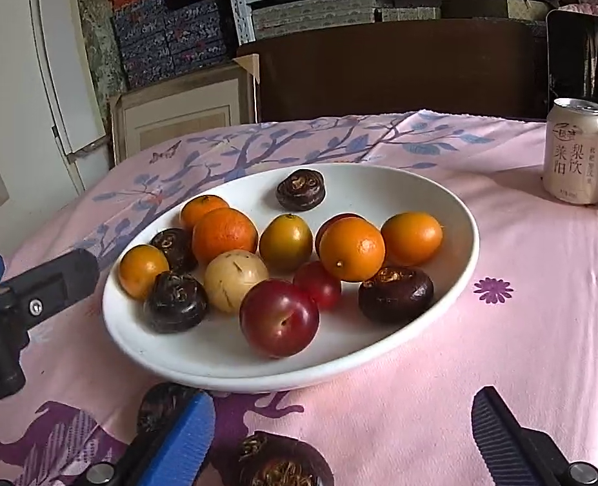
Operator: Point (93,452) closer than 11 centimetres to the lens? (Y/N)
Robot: N.
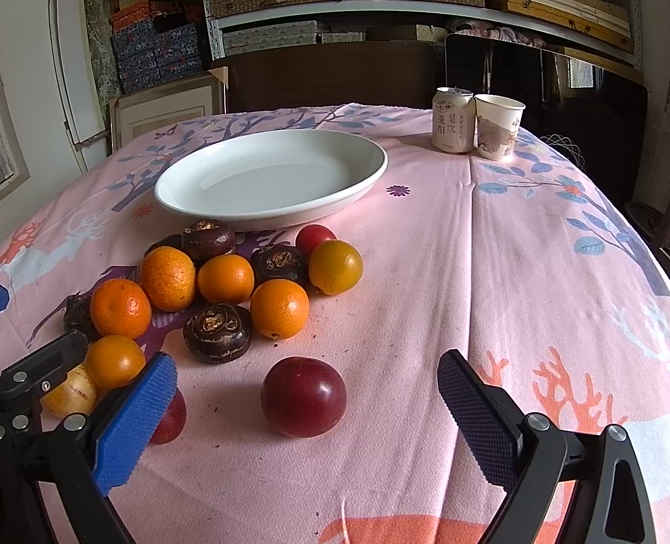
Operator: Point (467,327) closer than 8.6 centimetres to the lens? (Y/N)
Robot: N.
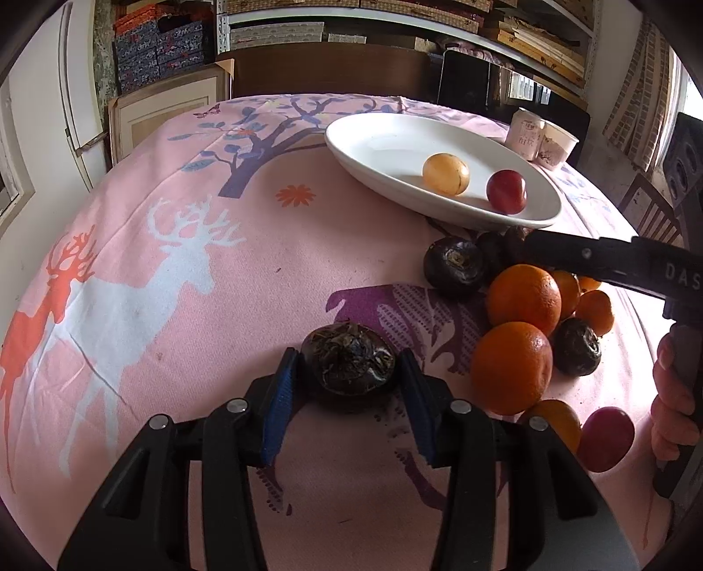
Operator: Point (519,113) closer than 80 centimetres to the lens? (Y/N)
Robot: Y.
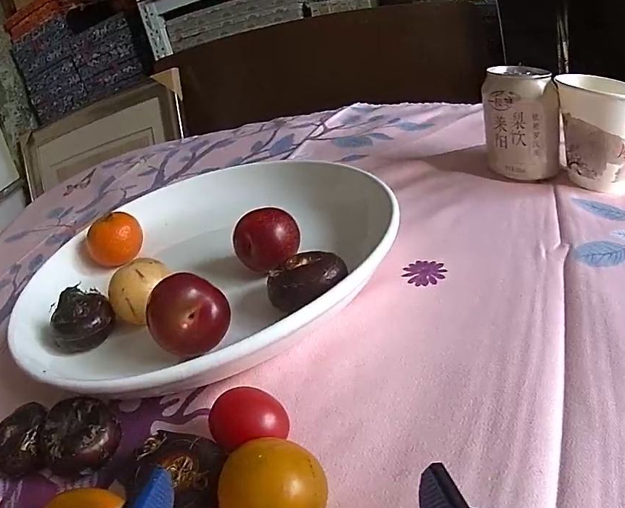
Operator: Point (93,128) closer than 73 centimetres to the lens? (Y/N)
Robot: N.
